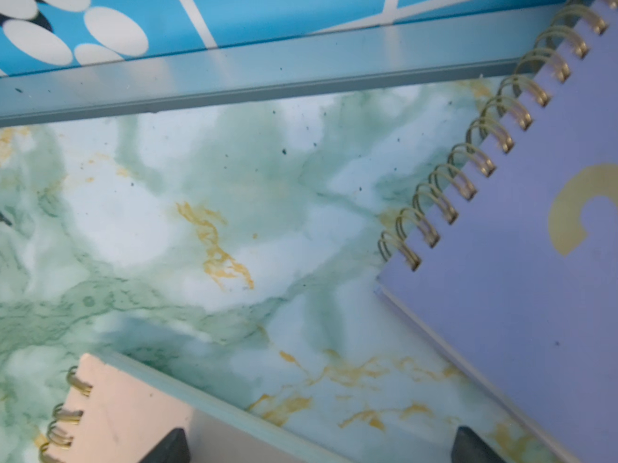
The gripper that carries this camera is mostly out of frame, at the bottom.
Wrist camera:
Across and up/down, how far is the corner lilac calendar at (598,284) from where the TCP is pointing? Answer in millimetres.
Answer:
Right by 76 mm, up by 46 mm.
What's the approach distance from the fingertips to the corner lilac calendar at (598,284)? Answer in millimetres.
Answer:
12 mm.
